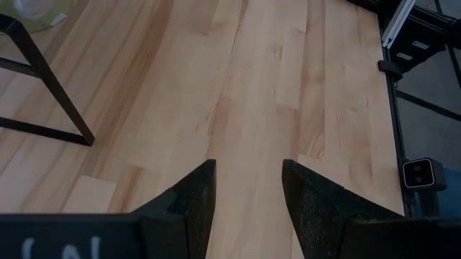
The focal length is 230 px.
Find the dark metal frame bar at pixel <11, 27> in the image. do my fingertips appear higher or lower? Lower.
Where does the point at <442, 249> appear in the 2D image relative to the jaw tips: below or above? Below.
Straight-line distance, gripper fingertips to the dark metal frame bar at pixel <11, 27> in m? About 0.156 m.
